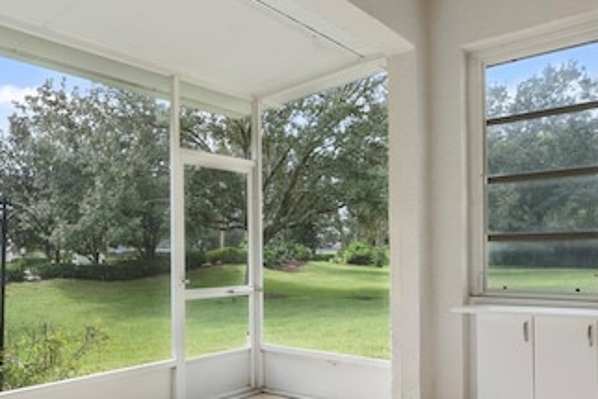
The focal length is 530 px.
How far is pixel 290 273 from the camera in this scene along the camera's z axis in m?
5.03

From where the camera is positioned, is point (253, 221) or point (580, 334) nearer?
point (580, 334)

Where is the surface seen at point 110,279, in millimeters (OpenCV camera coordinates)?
(-1457, 617, 3917)

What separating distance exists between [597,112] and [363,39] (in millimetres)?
1509

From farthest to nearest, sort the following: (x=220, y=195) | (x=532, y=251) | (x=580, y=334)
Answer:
(x=220, y=195)
(x=532, y=251)
(x=580, y=334)

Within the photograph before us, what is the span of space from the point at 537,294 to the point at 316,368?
6.24 feet

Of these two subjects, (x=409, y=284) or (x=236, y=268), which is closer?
(x=409, y=284)

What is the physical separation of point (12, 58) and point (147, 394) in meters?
2.60

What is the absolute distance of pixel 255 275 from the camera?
16.7 ft

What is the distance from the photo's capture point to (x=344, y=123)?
4.92 metres

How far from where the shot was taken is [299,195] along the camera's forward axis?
5.03 metres

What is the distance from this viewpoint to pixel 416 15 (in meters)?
4.00

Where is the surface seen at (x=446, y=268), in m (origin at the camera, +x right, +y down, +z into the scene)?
(1.02, 0.51, 3.90)

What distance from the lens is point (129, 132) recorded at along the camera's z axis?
416cm

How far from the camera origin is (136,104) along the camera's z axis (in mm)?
4237

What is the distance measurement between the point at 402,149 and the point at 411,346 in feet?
4.57

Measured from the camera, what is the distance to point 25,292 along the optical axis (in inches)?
131

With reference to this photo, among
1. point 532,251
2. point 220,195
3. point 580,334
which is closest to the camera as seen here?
point 580,334

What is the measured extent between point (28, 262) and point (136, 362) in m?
1.17

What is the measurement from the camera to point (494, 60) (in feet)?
13.3

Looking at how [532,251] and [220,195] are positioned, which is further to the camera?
[220,195]

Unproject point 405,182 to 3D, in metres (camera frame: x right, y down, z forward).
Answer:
(0.73, -0.10, 3.95)

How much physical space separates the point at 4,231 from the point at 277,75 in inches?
104
